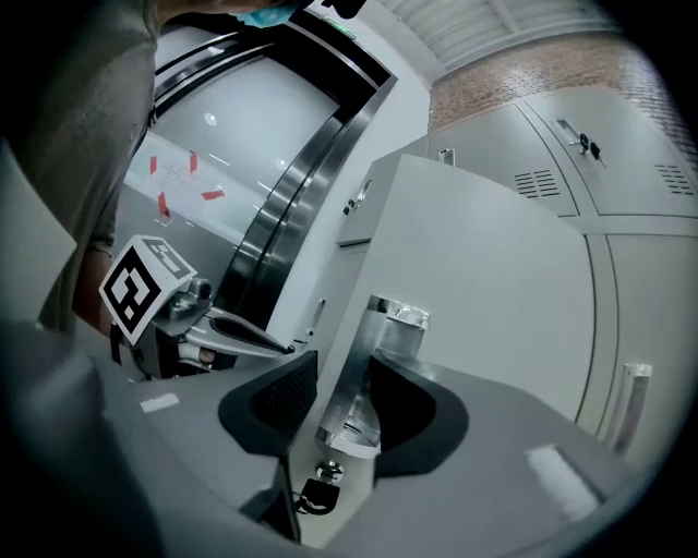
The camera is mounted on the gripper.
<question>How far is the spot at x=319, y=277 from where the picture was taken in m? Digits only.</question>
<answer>0.541</answer>
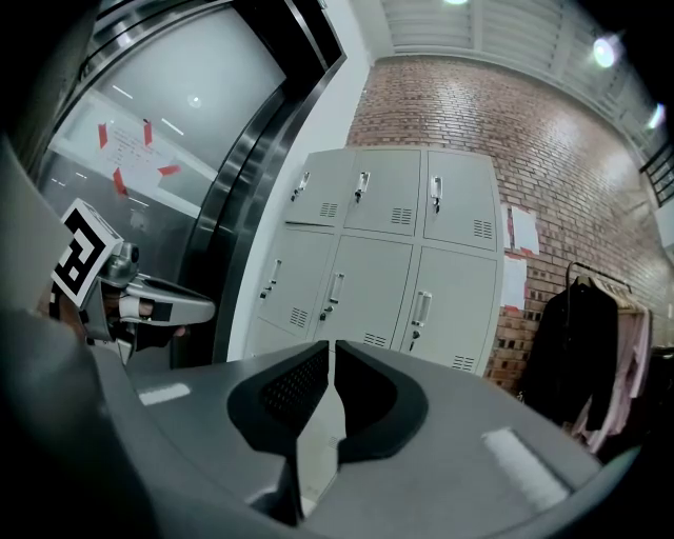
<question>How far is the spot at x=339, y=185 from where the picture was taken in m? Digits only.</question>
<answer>0.651</answer>
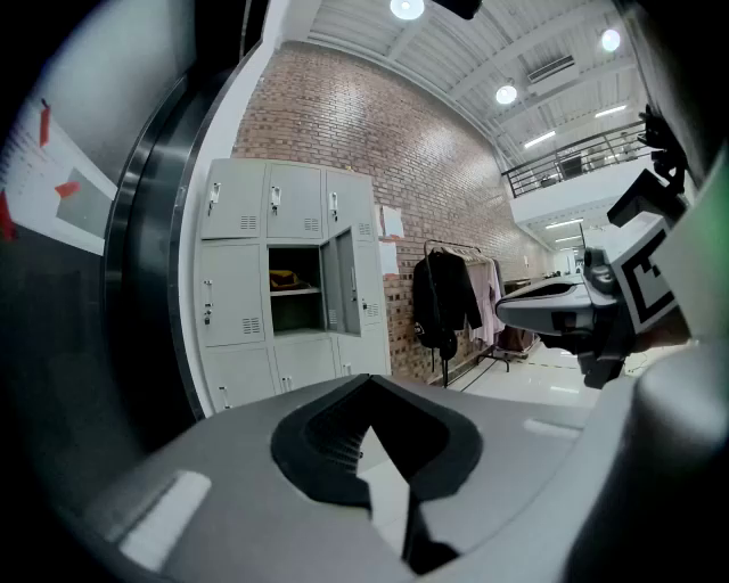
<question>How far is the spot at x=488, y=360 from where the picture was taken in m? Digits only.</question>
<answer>2.012</answer>
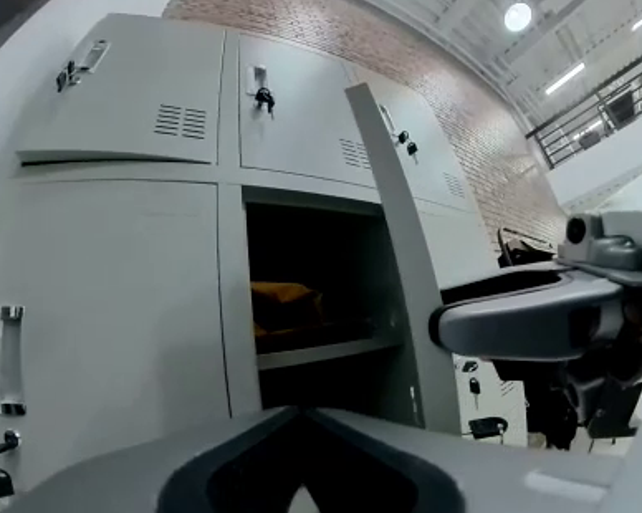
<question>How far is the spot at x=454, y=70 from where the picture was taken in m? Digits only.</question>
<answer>3.232</answer>
